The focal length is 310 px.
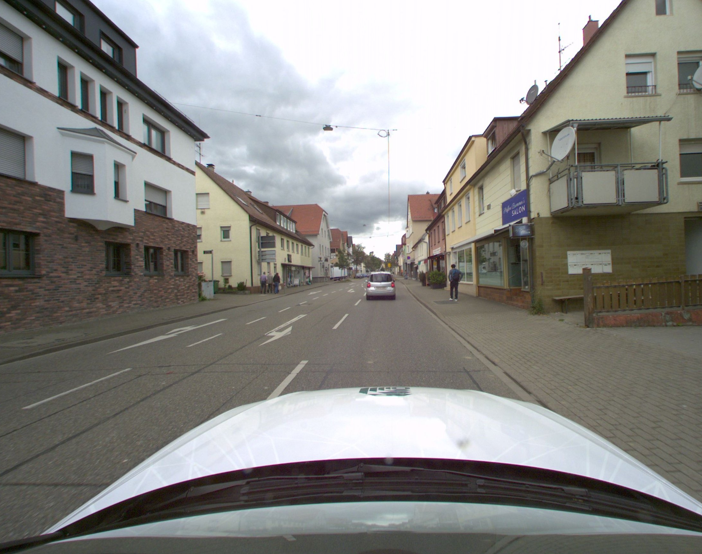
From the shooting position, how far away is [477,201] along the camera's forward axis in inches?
580

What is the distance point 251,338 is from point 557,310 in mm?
8817

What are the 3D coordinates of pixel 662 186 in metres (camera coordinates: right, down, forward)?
(9.56, -2.74, 8.56)

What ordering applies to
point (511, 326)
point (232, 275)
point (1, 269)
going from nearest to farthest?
point (511, 326)
point (1, 269)
point (232, 275)

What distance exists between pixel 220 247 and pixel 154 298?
447 inches

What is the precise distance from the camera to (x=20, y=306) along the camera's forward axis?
9.64m

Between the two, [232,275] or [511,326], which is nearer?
[511,326]

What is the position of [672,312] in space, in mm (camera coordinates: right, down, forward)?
(7564, 818, 6623)

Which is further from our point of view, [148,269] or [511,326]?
[148,269]

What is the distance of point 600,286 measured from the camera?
6.88 metres

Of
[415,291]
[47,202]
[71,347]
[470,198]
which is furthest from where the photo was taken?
[415,291]

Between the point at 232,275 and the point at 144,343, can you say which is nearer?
the point at 144,343

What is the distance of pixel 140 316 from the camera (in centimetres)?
1272

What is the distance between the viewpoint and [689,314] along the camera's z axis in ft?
21.6

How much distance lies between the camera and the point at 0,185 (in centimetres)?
917

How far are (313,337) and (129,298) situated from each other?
391 inches

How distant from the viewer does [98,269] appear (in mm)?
12057

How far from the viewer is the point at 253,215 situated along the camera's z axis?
25.8m

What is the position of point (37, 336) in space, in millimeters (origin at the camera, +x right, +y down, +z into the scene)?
(-8231, 1528, 9131)

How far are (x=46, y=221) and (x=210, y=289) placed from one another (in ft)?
31.4

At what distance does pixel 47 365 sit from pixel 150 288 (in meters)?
8.69

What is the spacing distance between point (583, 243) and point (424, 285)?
20.6 m

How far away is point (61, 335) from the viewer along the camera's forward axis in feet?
30.0
